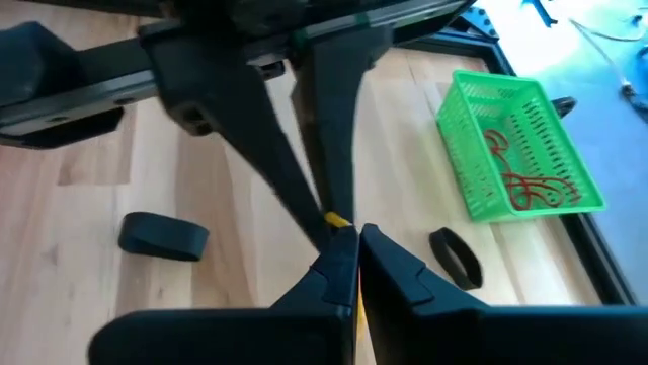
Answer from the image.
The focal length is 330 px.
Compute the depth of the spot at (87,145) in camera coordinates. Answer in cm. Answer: It's 24.4 cm away.
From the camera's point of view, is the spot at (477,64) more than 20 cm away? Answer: yes
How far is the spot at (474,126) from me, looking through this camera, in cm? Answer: Roughly 29.2 cm.
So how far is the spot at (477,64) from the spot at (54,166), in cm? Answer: approx 46.5 cm
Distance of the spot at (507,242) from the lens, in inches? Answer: Estimated at 12.3 in.
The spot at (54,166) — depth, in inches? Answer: Close to 9.1 in.
